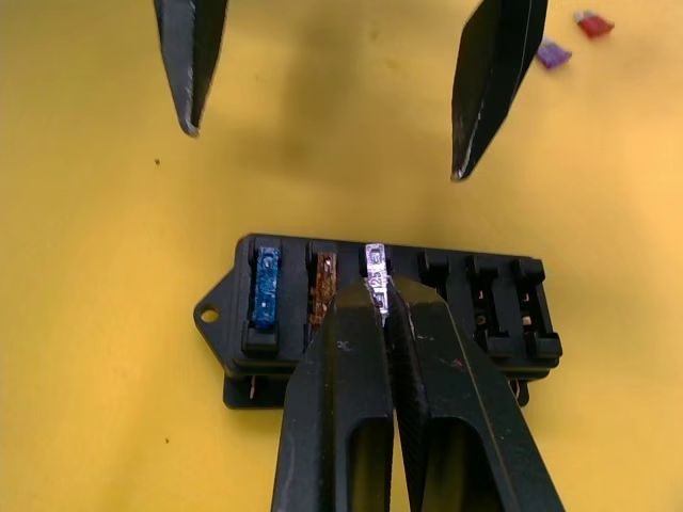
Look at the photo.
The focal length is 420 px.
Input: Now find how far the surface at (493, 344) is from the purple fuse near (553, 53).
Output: ~0.175 m.
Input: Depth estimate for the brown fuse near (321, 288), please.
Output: ~0.111 m.
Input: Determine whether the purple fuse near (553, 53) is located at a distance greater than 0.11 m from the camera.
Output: Yes.
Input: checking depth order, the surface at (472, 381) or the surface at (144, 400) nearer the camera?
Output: The surface at (472, 381).
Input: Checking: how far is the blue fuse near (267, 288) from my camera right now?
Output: ~0.105 m.
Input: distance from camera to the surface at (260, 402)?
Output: ~0.113 m.
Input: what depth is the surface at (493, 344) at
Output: ~0.113 m.
